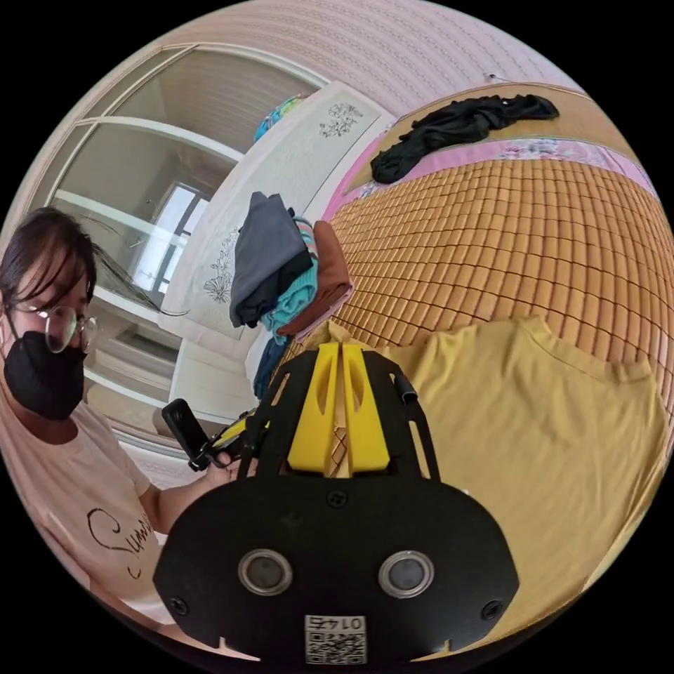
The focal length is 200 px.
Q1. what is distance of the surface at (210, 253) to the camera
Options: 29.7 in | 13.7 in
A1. 29.7 in

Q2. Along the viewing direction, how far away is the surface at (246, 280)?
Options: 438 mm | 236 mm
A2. 438 mm

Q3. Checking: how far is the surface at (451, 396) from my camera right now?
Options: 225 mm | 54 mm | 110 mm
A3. 225 mm

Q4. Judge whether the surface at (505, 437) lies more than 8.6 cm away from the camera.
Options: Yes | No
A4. Yes

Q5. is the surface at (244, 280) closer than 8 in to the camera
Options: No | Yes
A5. No

